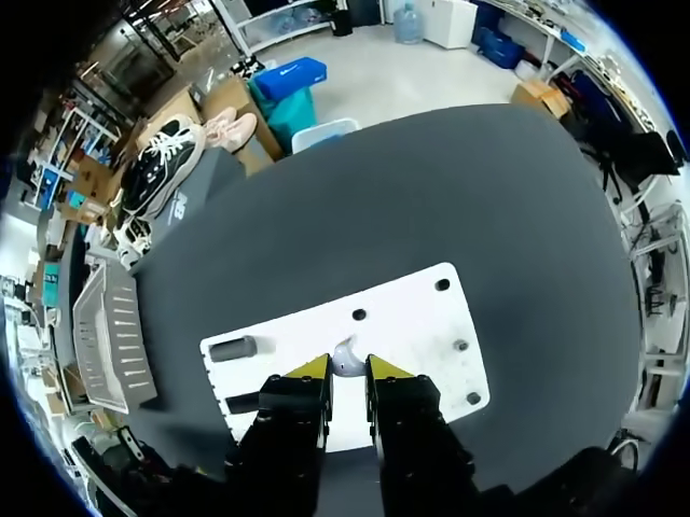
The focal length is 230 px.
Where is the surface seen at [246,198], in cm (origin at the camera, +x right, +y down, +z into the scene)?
(-13.1, -9.1, 25.7)

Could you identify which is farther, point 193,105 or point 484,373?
point 193,105

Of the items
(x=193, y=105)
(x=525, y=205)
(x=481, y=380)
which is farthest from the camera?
(x=193, y=105)

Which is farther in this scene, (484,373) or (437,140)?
(437,140)

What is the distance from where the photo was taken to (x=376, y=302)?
20.7cm

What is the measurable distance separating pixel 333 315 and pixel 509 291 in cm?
18.4

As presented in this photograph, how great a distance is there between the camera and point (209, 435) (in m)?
0.211

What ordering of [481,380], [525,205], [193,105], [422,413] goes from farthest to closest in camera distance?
[193,105], [525,205], [481,380], [422,413]

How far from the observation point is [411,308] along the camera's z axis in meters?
0.201

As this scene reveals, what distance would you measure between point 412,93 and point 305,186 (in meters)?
1.522

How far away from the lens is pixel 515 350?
0.184m

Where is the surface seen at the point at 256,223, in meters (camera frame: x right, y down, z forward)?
(-0.110, -0.055, 0.248)

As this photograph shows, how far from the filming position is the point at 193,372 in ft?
0.753

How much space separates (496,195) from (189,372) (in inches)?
17.71

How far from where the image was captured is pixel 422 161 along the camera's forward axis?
0.233 metres

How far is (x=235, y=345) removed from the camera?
7.69 inches

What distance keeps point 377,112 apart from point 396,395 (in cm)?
149.3

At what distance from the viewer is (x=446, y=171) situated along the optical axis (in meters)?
0.226

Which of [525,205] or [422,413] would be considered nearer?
[422,413]

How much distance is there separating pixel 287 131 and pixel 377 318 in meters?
1.017

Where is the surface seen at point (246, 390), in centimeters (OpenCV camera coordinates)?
(-11.5, 13.4, 20.9)

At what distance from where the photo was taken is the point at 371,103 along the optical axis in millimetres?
1178

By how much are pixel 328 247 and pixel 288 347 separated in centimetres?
10.9
